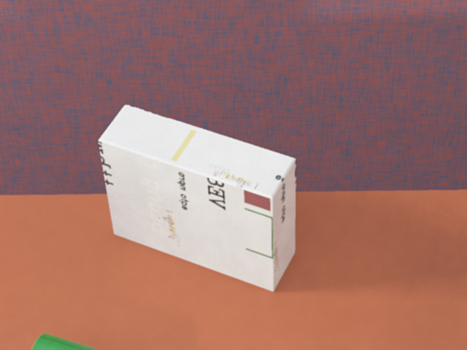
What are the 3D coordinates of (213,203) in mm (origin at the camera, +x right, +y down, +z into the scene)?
(-9, 13, 522)

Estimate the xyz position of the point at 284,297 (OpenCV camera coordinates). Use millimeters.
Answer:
(24, 57, 548)

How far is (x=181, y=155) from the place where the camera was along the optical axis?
51.8 centimetres

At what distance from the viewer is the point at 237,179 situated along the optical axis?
0.507 metres

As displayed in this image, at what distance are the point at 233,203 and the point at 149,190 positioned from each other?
0.045 metres

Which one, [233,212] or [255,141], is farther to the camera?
[255,141]

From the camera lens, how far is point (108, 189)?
0.551 m

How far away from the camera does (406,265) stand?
0.559 m

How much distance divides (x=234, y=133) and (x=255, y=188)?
1.400 ft

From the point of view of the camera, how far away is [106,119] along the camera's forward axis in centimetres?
91.8

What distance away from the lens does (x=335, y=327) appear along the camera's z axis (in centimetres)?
53.6

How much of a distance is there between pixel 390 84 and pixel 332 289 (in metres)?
0.365

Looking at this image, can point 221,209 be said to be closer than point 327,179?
Yes

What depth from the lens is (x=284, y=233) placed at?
0.537 m

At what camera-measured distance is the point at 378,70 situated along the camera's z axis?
0.876m

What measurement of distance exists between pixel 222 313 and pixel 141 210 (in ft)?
0.202

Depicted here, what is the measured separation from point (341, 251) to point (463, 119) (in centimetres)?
37.9

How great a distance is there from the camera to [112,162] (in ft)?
1.750

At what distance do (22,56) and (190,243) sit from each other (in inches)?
14.41

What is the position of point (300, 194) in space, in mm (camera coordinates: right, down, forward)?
(34, 10, 591)
